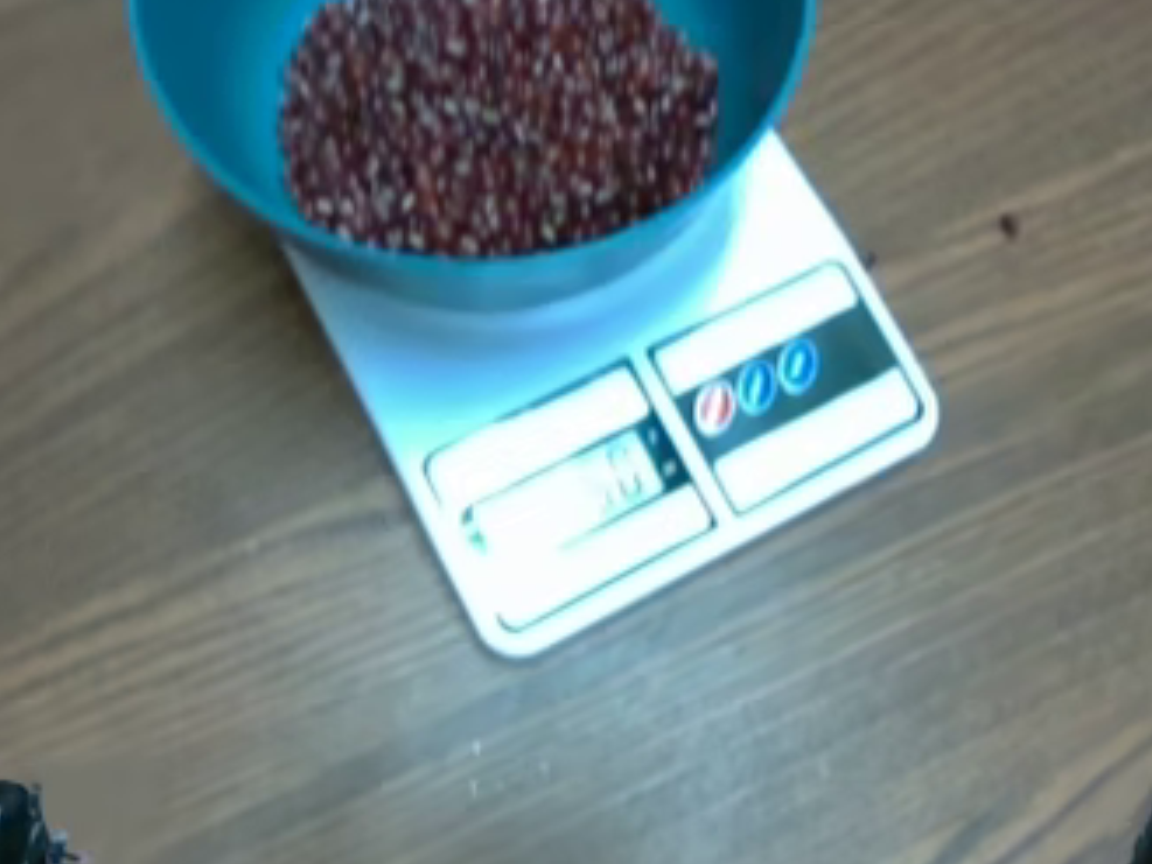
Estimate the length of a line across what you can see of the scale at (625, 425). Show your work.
Real size ≈ 15.2 cm
Opposite edges: (393, 464), (841, 232)
Apparent size = √((841 - 393)² + (464 - 232)²) = 505 px
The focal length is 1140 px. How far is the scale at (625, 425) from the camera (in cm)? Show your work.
Depth = focal length · real size / apparent size = 1140 · 15.2 / 505 = 34.3 cm
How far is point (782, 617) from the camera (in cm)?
33.5
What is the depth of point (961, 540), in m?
0.345
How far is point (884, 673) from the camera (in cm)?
33.1
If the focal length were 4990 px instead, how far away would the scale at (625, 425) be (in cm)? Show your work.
Depth = focal length · real size / apparent size = 4990 · 15.2 / 505 = 150.2 cm
